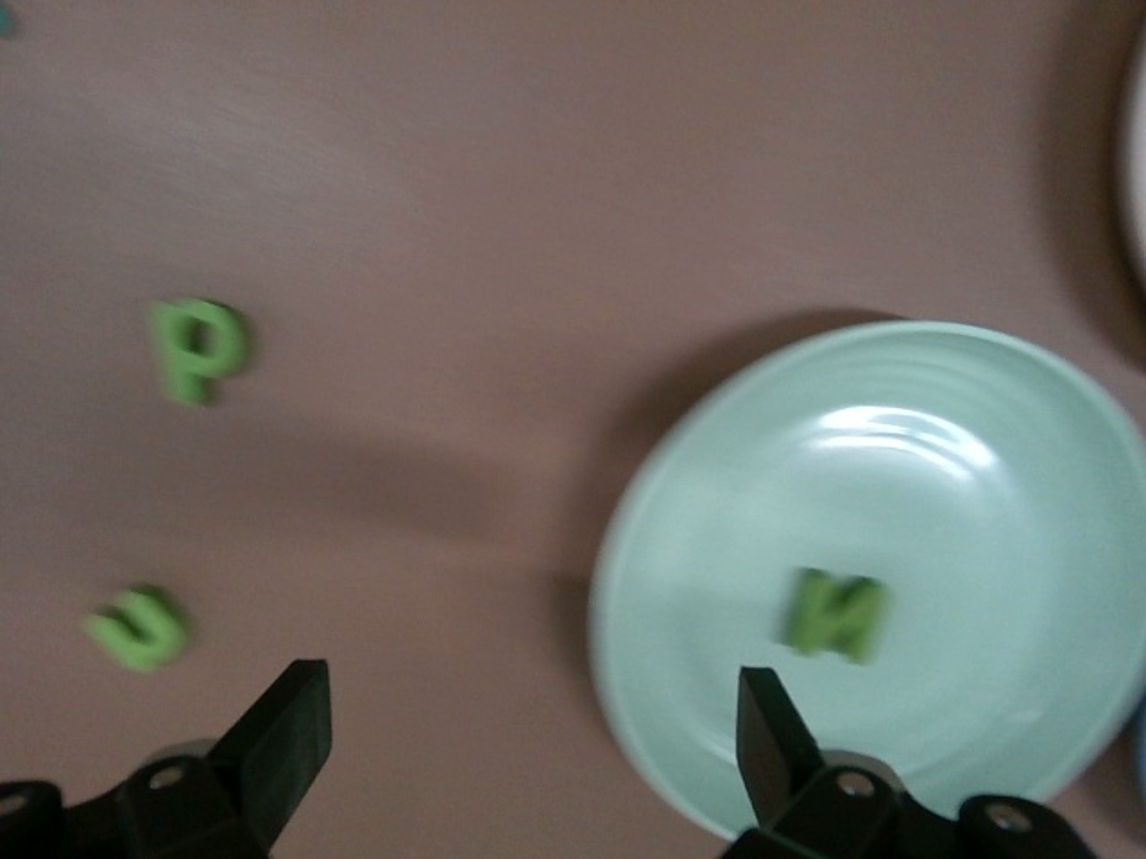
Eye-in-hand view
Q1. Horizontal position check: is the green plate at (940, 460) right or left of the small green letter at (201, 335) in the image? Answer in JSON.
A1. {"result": "right"}

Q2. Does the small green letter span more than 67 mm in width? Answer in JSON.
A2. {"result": false}

